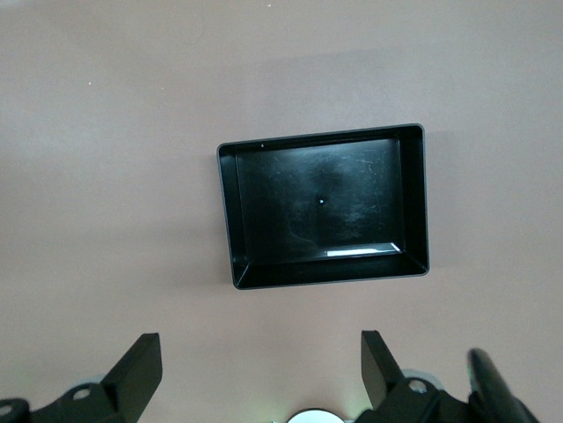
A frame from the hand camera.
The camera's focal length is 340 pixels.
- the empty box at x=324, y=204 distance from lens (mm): 639
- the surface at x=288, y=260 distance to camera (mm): 659
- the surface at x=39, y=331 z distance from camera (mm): 713
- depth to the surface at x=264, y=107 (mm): 617
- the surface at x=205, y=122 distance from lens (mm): 627
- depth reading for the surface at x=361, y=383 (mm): 691
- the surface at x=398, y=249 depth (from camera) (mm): 643
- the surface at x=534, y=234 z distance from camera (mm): 624
